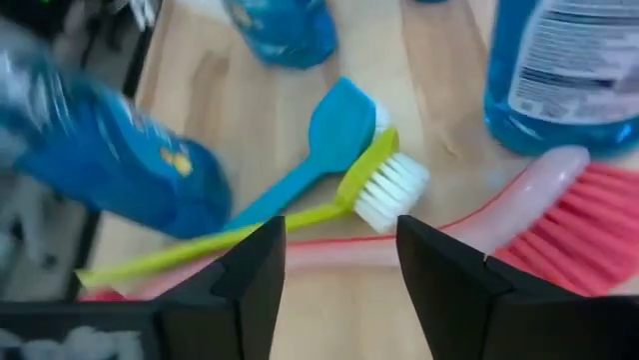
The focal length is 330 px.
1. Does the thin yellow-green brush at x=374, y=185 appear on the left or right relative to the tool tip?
right
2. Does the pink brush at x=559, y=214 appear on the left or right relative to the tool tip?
right
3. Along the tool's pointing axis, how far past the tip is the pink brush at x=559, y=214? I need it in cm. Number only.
1.9
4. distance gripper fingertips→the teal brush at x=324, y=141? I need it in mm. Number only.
76
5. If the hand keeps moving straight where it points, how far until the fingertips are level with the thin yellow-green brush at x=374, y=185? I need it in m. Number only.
0.034
